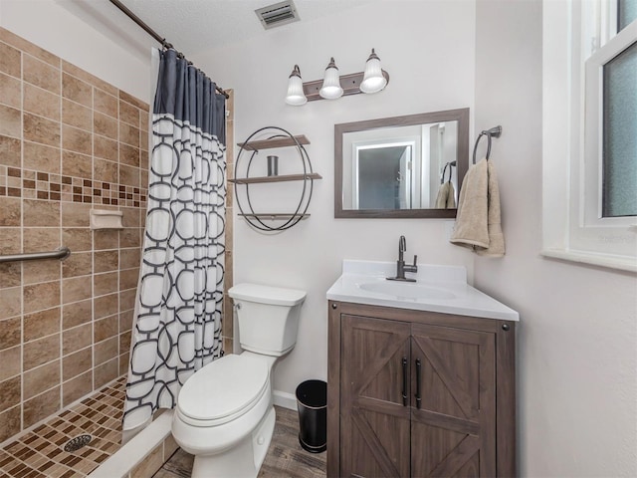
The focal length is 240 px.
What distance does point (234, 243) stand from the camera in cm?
176

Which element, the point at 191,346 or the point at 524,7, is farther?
the point at 191,346

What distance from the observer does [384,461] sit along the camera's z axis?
995mm

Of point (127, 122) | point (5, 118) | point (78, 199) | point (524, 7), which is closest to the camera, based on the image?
point (524, 7)

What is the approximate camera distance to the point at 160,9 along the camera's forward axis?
58.1 inches

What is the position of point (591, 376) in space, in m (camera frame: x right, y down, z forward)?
(0.70, 0.35, 0.62)

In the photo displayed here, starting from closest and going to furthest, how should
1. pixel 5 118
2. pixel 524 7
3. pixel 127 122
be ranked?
pixel 524 7 → pixel 5 118 → pixel 127 122

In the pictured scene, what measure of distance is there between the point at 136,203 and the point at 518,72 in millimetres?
2427

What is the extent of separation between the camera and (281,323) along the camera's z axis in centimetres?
143

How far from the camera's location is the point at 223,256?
167cm

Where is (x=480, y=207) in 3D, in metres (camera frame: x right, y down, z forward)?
(0.70, -0.14, 1.05)

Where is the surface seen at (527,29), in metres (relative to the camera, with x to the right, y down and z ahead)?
(0.77, -0.78, 0.90)

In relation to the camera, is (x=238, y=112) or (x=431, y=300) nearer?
(x=431, y=300)

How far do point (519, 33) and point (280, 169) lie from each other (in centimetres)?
129

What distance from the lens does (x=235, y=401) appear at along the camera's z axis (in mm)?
1016

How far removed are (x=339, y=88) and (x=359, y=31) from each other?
415mm

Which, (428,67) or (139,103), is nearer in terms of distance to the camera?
(428,67)

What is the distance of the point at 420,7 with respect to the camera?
1357 mm

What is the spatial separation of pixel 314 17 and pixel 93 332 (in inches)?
98.4

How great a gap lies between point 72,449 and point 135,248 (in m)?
1.20

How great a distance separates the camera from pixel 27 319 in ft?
4.32

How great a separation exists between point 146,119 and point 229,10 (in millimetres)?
1070

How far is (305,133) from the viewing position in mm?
1582
